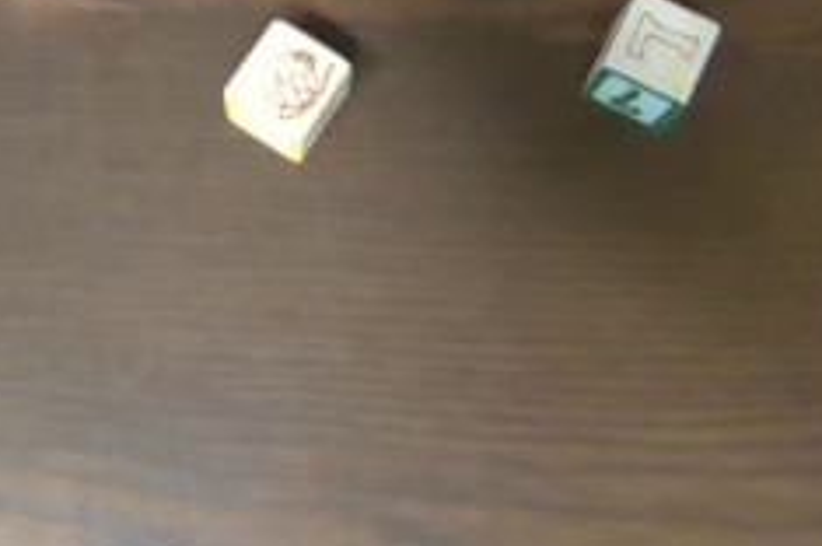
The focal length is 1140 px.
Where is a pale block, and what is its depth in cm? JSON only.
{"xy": [288, 89], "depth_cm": 36.2}
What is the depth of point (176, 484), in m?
0.371
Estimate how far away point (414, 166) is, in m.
0.390
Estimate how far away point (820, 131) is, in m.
0.395
